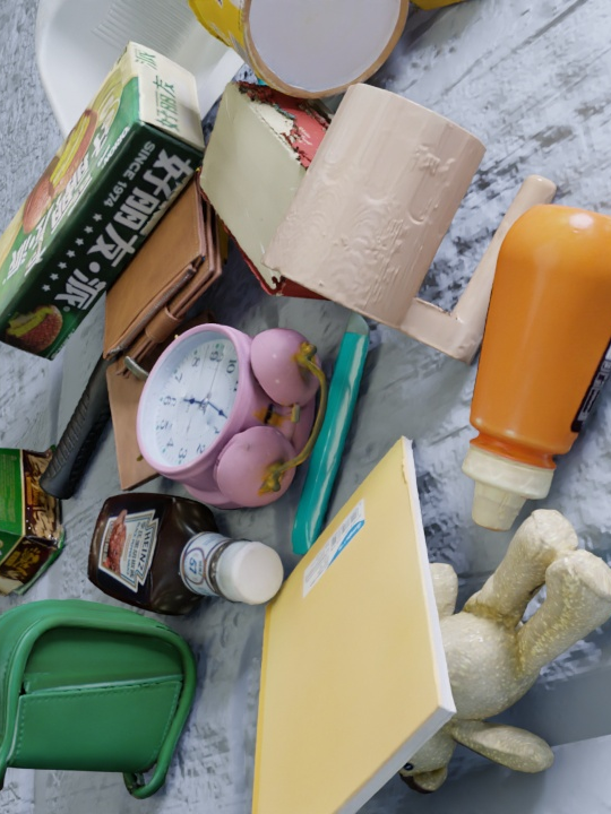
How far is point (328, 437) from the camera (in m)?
0.61
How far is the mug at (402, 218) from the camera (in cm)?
54.3
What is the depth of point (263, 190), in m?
0.62
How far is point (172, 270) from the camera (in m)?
0.74
